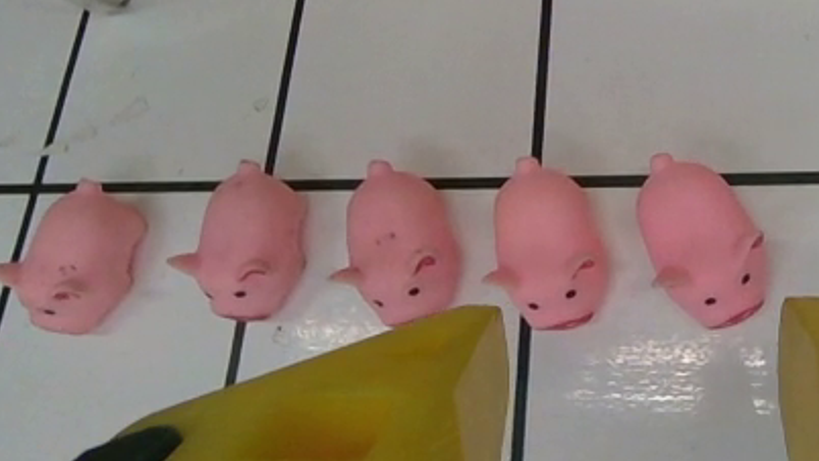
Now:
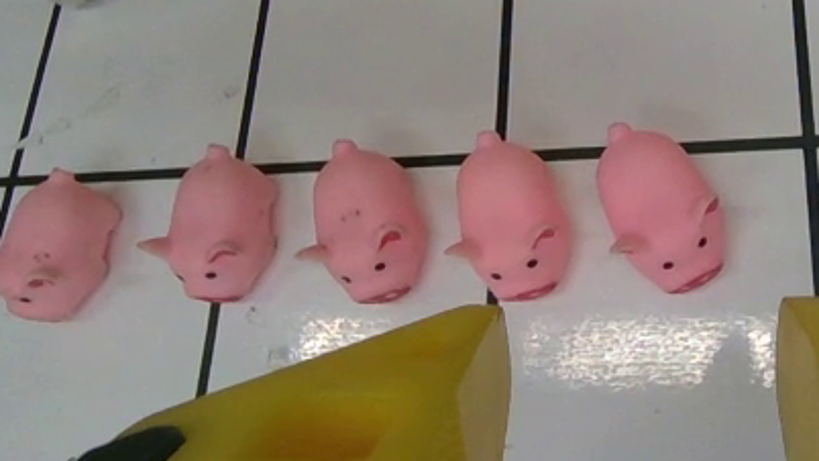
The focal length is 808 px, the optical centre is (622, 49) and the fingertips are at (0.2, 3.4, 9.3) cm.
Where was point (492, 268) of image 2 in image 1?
[529, 297]
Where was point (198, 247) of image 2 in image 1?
[228, 265]
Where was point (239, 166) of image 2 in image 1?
[269, 182]
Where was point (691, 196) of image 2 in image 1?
[736, 231]
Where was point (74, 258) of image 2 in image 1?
[99, 271]
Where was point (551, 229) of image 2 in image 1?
[591, 260]
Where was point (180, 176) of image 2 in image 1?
[209, 191]
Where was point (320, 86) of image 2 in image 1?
[352, 103]
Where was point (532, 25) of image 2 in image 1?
[570, 48]
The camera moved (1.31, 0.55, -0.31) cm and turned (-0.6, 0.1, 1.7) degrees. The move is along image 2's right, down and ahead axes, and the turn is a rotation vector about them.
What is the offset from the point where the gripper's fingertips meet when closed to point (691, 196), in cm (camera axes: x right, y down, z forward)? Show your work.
Same point in image 1: (736, 231)
Lens distortion: small
With the camera's turn undone = (736, 231) rotated by (0.6, -0.1, -1.7) degrees = (740, 219)
Disparity in x = 740 - 691 = 49 px
Pixels from centre = 740 - 622 = 118 px
Depth = (focal length · move right - pixels from centre · move ahead) / disparity = (808 · 1.31 - 118 · (-0.31)) / 49 = (1058.48 - (-36.58)) / 49 = 1095.06 / 49 = 22.3 cm
Right of the camera = (x - centre x) · depth / focal length = (691 - 622) · 22.3 / 808 = 1.9 cm
Down from the camera = (y - centre y) · depth / focal length = (196 - 49) · 22.3 / 808 = 4.1 cm
From the fingertips = (right, down, depth) - fingertips = (1.9, 4.1, 22.3) - (0.2, 3.4, 9.3) = (1.7, 0.7, 13.0) cm
Between the fingers? no
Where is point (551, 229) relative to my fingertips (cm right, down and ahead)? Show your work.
Same point in image 1: (591, 260)
Lens distortion: small
With the camera's turn undone = (591, 260) rotated by (0.6, -0.1, -1.7) degrees = (596, 252)
Disparity in x = 596 - 551 = 45 px
Pixels from centre = 596 - 622 = -26 px
Depth = (focal length · move right - pixels from centre · move ahead) / disparity = (808 · 1.31 - (-26) · (-0.31)) / 45 = (1058.48 - 8.06) / 45 = 1050.42 / 45 = 23.3 cm
Right of the camera = (x - centre x) · depth / focal length = (551 - 622) · 23.3 / 808 = -2.0 cm
Down from the camera = (y - centre y) · depth / focal length = (229 - 49) · 23.3 / 808 = 5.2 cm
From the fingertips = (right, down, depth) - fingertips = (-2.0, 5.2, 23.3) - (0.2, 3.4, 9.3) = (-2.2, 1.8, 14.0) cm
Between the fingers? no
